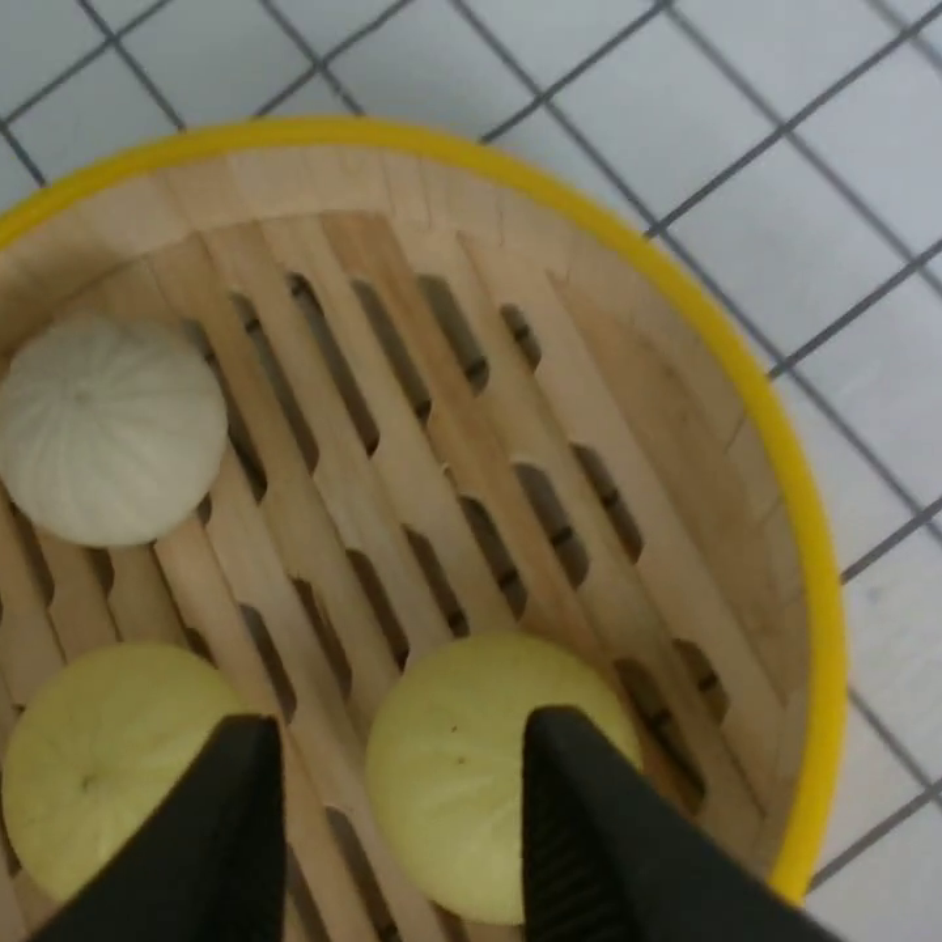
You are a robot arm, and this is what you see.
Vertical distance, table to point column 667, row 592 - 4 centimetres
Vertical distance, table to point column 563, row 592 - 4 centimetres
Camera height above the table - 30 centimetres
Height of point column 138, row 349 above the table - 7 centimetres
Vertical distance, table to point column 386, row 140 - 6 centimetres
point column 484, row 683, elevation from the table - 6 centimetres
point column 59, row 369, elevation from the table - 8 centimetres
